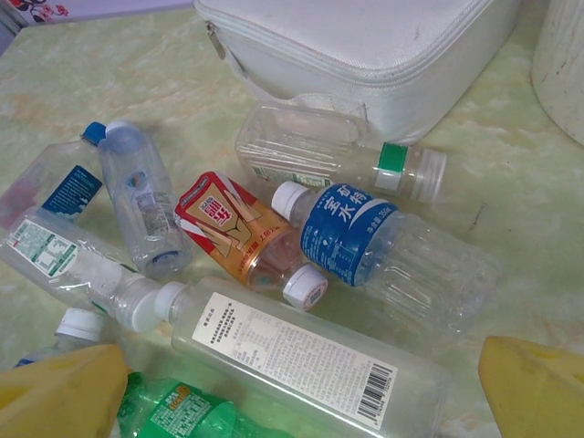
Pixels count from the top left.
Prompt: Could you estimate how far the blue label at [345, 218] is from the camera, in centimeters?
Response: 23.3 centimeters

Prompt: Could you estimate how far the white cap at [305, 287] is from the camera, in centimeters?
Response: 24.0 centimeters

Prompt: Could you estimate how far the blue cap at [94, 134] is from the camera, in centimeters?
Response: 37.9 centimeters

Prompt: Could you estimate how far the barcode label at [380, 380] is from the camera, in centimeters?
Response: 19.0 centimeters

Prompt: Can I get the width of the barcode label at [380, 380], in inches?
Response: 0.5 inches

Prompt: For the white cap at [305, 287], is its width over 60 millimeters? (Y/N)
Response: N

